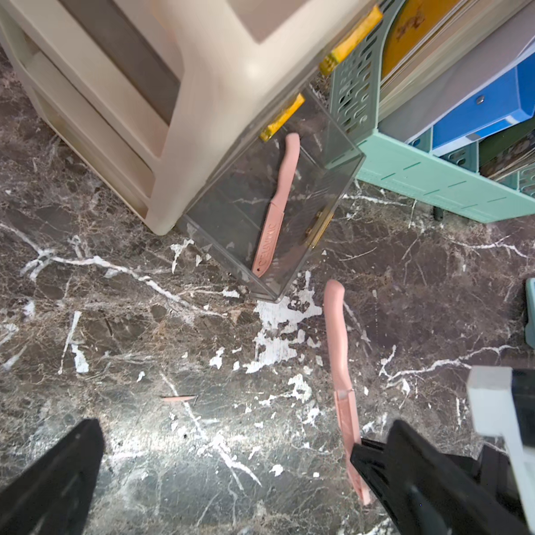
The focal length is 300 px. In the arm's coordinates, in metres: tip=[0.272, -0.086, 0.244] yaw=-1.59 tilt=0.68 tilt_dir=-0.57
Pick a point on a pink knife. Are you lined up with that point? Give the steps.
Pink knife: at (268, 238)
Where the gripper would land if lowered vertically: (152, 341)
Offset right in the image ≈ 0.125 m
Offset up in the image ≈ 0.105 m
Image right, in the arm's axes = (cos(yaw), sin(yaw)) = (cos(-1.59), sin(-1.59)) = (-0.019, -1.000)
Image up, in the arm's axes = (-sin(yaw), cos(yaw)) = (1.000, -0.019)
Move = offset right · image right + offset up · image up = 0.125 · (-0.019, -1.000) + 0.105 · (1.000, -0.019) = (0.103, -0.127) m
Target = tip + move = (0.272, -0.086) + (0.103, -0.127) = (0.375, -0.213) m
Length of the move = √(0.103² + (-0.127)²) = 0.164 m
Lined up (within 0.02 m)? 0.164 ≥ 0.02, so no
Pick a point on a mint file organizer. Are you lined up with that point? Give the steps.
Mint file organizer: at (444, 183)
Where the gripper would land if lowered vertically: (152, 341)
Offset right in the image ≈ 0.352 m
Offset up in the image ≈ 0.181 m
Image right, in the arm's axes = (cos(yaw), sin(yaw)) = (cos(-1.59), sin(-1.59)) = (-0.019, -1.000)
Image up, in the arm's axes = (-sin(yaw), cos(yaw)) = (1.000, -0.019)
Move = offset right · image right + offset up · image up = 0.352 · (-0.019, -1.000) + 0.181 · (1.000, -0.019) = (0.174, -0.355) m
Target = tip + move = (0.272, -0.086) + (0.174, -0.355) = (0.446, -0.441) m
Length of the move = √(0.174² + (-0.355)²) = 0.395 m
Lined up (within 0.02 m)? 0.395 ≥ 0.02, so no
